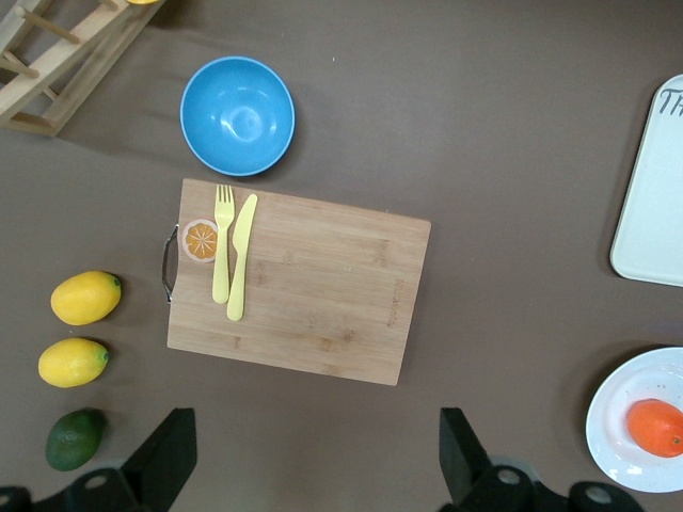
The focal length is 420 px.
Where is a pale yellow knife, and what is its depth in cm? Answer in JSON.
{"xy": [242, 226], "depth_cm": 54.4}
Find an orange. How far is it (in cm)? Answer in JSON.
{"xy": [653, 420], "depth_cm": 56.4}
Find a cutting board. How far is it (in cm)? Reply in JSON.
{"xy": [335, 269], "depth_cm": 55.7}
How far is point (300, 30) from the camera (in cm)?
51.8
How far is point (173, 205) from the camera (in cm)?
55.7
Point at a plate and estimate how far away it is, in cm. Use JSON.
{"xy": [653, 376], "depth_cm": 59.3}
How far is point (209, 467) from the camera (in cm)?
62.7
